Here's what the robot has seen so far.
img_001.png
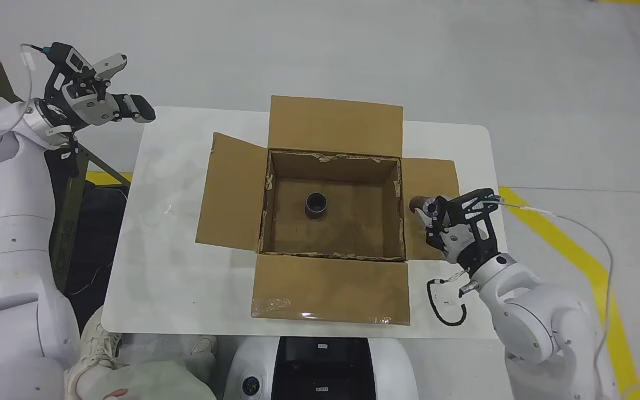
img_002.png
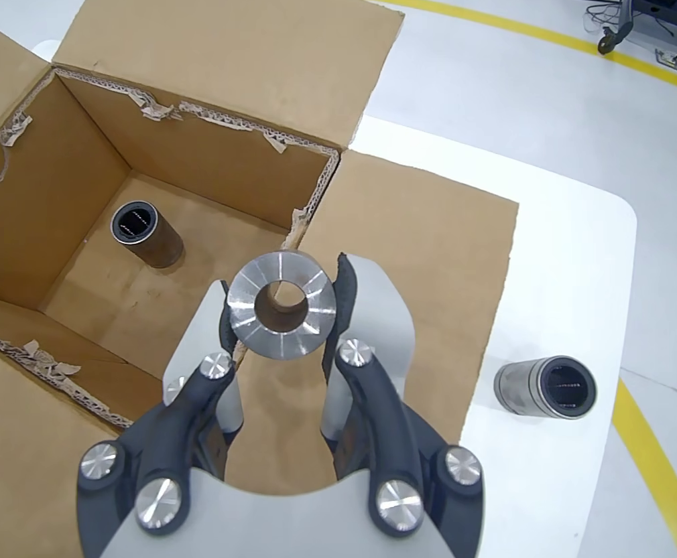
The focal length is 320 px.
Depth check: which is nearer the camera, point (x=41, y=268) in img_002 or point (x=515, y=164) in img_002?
point (x=41, y=268) in img_002
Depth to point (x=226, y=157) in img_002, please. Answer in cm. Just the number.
28.9
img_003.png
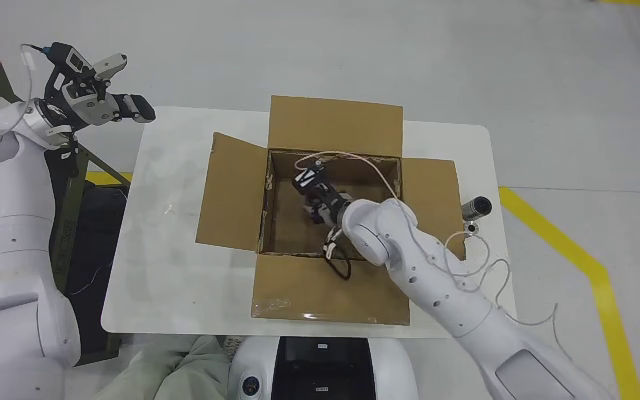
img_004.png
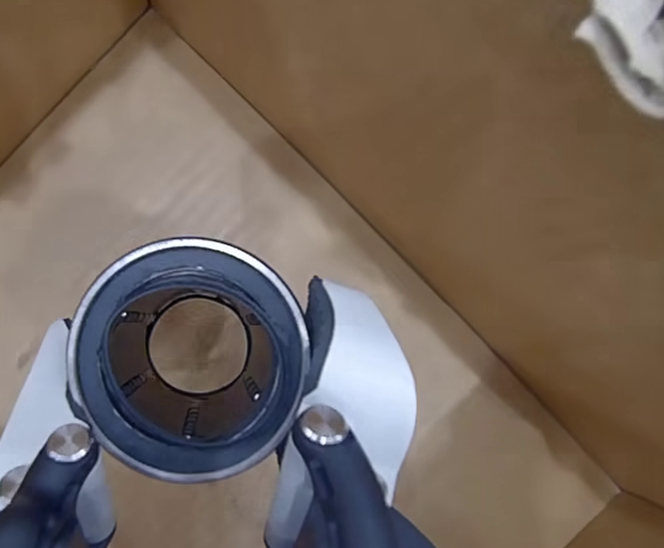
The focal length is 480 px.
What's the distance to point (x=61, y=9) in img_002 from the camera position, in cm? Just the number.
155.3
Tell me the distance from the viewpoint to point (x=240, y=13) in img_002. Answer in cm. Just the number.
24.2
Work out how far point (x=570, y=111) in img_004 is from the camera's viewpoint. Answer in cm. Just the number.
9.5
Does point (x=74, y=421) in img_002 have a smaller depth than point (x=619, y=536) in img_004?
Yes
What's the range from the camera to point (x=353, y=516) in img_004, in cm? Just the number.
7.5
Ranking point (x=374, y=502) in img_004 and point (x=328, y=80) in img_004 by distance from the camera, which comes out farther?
point (x=328, y=80) in img_004
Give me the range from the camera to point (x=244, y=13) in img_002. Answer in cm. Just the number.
24.2
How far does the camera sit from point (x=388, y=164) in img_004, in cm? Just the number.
15.9
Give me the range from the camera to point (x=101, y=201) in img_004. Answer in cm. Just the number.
18.1
